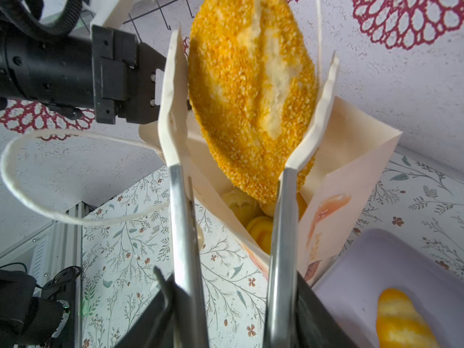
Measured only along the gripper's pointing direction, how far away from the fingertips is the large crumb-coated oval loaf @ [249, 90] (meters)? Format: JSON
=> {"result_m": 0.061}
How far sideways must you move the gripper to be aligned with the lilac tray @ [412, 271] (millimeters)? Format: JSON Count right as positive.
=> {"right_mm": 263}
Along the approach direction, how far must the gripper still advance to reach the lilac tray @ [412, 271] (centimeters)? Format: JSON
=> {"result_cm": 12.9}
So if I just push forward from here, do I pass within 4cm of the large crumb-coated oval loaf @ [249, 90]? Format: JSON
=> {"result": false}
